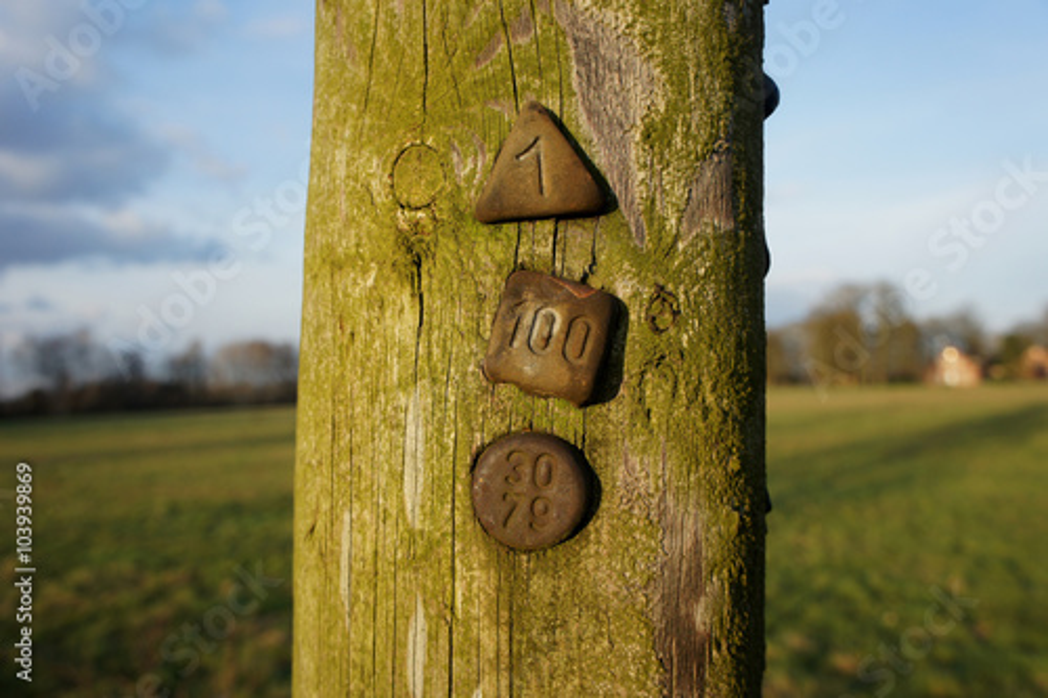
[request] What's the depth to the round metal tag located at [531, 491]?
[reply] 249 mm or so.
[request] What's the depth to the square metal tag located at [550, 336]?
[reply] 249 mm or so.
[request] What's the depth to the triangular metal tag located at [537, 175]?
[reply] 250 mm or so.
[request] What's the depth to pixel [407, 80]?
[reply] 268 mm or so.
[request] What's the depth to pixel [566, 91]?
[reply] 254 mm or so.
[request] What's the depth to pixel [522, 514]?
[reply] 251 mm or so.
